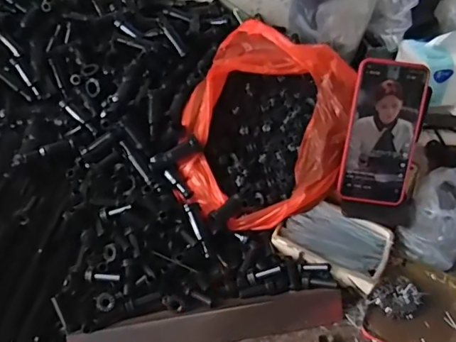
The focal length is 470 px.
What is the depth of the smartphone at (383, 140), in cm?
54.1
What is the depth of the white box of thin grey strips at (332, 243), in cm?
55.7
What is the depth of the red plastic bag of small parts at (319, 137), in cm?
58.3
